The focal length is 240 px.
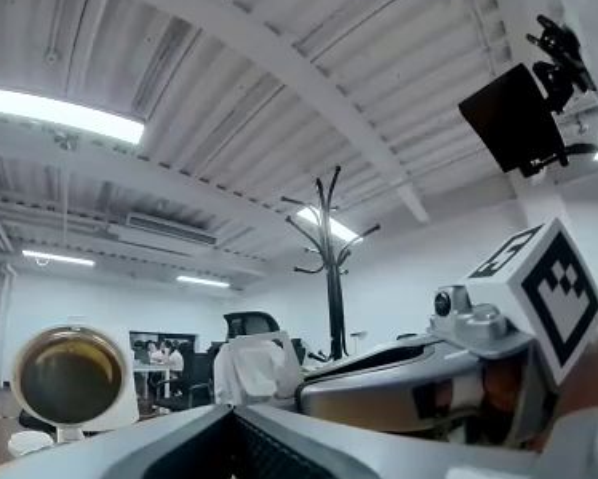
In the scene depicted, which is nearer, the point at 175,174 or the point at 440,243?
the point at 175,174

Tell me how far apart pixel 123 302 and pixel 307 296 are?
11.762ft

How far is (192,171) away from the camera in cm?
265.3

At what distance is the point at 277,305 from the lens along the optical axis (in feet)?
15.415

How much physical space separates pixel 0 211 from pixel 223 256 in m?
3.888

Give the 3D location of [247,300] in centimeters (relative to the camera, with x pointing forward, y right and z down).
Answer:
(461.8, -99.9, 121.8)

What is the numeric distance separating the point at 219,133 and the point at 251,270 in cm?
301.7

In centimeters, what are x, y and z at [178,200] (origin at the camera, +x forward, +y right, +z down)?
(259.3, -137.1, -50.3)

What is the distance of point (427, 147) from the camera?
2775 mm

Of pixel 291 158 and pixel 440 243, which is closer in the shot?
pixel 291 158

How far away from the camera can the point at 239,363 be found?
13.0 cm

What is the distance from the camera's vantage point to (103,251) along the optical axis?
3737mm

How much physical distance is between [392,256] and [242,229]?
245.4 centimetres

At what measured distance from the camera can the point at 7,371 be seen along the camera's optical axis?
171.8 centimetres

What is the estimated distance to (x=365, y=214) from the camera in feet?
13.443

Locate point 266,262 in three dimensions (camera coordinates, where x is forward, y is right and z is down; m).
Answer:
(5.224, -0.693, 0.494)

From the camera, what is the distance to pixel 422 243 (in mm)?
3694

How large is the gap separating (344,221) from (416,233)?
1142mm

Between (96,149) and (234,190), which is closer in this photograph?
(96,149)

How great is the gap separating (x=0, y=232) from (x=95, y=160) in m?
2.350

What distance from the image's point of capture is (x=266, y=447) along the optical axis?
68mm
